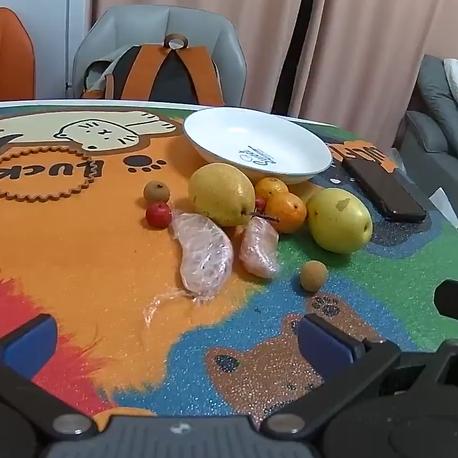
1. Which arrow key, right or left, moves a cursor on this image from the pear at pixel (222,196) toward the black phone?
right
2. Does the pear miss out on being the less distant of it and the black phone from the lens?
no
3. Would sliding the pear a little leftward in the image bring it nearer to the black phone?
no
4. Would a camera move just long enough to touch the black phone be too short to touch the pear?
no
